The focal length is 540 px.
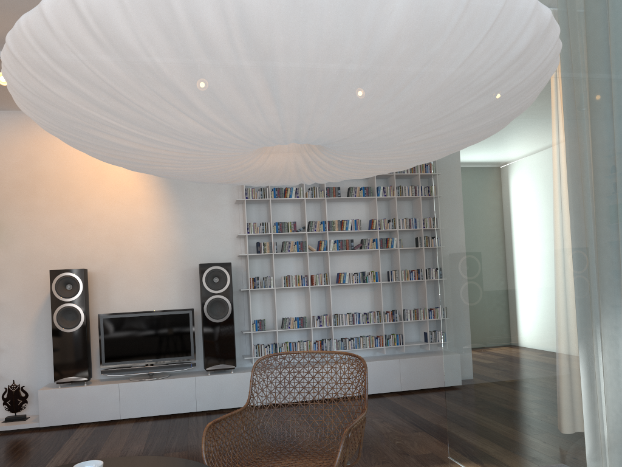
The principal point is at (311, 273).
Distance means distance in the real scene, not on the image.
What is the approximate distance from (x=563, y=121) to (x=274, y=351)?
137 inches

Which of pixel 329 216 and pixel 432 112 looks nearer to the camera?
pixel 432 112

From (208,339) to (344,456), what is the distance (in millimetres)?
2682

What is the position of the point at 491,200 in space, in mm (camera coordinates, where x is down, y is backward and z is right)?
(-360, -2653, 892)

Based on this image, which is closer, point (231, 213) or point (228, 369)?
point (228, 369)

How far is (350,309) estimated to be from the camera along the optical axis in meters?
5.44

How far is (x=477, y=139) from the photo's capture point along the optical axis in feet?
5.21

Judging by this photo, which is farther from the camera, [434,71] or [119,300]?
[119,300]

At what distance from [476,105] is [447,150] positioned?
1.18 feet

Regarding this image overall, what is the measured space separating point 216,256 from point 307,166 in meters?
3.57

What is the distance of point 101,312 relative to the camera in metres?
4.94

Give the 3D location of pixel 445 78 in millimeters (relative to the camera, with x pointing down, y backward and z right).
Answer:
(-407, -1118, 280)

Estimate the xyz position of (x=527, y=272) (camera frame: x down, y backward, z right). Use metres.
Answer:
(-0.01, -2.40, 0.97)

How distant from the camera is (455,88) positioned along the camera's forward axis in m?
1.17

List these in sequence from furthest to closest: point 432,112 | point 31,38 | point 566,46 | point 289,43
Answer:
point 566,46
point 432,112
point 31,38
point 289,43

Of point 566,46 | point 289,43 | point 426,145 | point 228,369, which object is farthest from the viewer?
point 228,369

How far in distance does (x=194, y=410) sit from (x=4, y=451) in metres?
1.46

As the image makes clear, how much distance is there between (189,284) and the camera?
5113 millimetres

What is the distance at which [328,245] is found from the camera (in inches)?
204

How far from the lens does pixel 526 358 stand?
7.99ft

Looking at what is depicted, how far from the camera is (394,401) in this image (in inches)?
191

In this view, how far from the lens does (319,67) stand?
102cm

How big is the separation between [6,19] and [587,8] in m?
3.19
